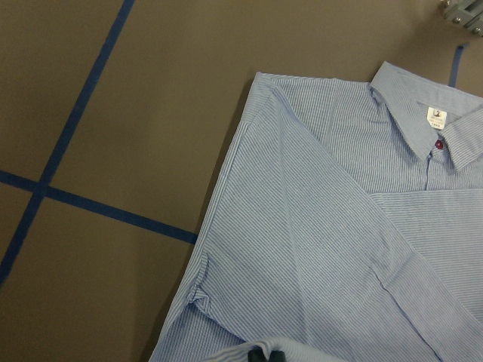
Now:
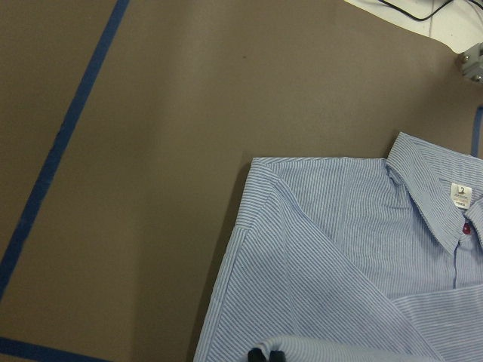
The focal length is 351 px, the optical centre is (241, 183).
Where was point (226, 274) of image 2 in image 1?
[231, 156]
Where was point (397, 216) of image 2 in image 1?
[377, 129]
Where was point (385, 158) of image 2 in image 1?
[369, 82]
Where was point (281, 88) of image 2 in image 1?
[283, 19]
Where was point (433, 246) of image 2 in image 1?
[408, 156]
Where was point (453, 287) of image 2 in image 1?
[425, 190]
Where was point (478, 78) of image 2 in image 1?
[458, 20]
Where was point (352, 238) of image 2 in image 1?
[337, 142]
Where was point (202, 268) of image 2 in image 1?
[212, 152]
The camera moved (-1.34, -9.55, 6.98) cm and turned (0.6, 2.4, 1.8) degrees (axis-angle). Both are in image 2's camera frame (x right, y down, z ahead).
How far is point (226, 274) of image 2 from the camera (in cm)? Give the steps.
Match in image 1: (231, 156)
Lens distortion: small
Corrected for the turn = (231, 156) rotated by (-0.6, -2.4, -1.8) degrees = (215, 160)
Shift in y = 160 - 274 = -114 px
Pixels from centre = 160 - 183 = -23 px
Depth = (focal length * move down - pixels from centre * move ahead) / shift = (351 * (-9.55) - (-23) * 6.98) / (-114) = (-3352.05 - (-160.54)) / (-114) = -3191.51 / (-114) = 28.0 cm
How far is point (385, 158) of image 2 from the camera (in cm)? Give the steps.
Match in image 1: (369, 82)
Lens distortion: small
Corrected for the turn = (369, 82) rotated by (-0.6, -2.4, -1.8) degrees = (349, 84)
Shift in y = 84 - 158 = -74 px
Pixels from centre = 84 - 183 = -99 px
Depth = (focal length * move down - pixels from centre * move ahead) / shift = (351 * (-9.55) - (-99) * 6.98) / (-74) = (-3352.05 - (-691.02)) / (-74) = -2661.03 / (-74) = 36.0 cm
